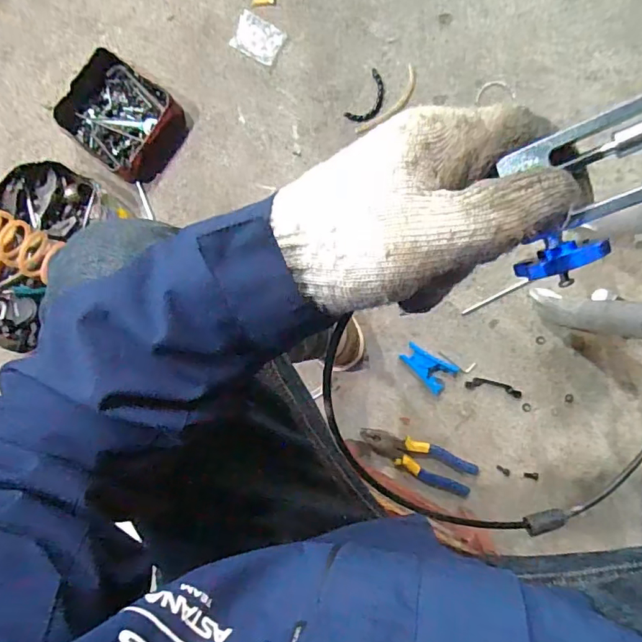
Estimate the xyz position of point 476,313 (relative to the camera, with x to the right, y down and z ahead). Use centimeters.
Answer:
(24.7, -0.9, 79.1)

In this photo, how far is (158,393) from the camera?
0.241m

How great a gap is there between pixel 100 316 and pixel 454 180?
0.173 meters

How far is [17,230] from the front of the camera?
79.0 centimetres

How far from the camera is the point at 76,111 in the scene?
31.85 inches

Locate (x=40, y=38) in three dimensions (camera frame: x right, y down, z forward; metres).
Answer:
(-0.458, -0.458, 0.833)

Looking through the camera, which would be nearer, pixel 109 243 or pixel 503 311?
pixel 109 243

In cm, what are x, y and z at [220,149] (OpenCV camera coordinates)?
(-16.4, -27.5, 82.0)

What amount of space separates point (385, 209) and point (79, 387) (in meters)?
0.167

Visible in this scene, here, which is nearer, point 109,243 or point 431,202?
point 431,202

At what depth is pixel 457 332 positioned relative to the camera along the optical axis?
798 millimetres

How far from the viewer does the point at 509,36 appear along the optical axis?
777 mm

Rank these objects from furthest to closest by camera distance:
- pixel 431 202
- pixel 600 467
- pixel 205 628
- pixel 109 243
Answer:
pixel 600 467 > pixel 109 243 > pixel 205 628 > pixel 431 202

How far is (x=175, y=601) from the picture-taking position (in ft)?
0.708

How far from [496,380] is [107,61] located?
0.790 metres

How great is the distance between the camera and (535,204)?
0.196 metres

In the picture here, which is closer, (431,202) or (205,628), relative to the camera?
(431,202)

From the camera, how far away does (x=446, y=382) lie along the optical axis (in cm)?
78.7

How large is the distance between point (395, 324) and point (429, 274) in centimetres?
60.8

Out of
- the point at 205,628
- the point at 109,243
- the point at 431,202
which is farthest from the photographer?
the point at 109,243

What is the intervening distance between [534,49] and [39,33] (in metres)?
0.782

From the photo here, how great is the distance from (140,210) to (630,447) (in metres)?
0.865

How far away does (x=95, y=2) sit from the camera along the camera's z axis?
82.9 centimetres
